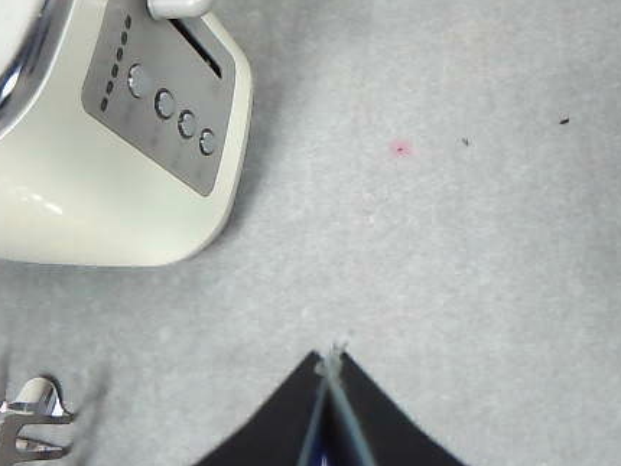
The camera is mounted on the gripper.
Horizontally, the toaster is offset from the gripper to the left.
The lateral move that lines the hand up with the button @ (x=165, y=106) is 78 millimeters left.
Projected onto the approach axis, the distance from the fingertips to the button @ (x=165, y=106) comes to 181 millimeters.
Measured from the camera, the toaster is 236 millimeters away.
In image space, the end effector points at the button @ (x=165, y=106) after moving up.
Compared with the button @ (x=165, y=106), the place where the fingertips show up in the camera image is lower.
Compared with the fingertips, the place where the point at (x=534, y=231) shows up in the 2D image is higher.
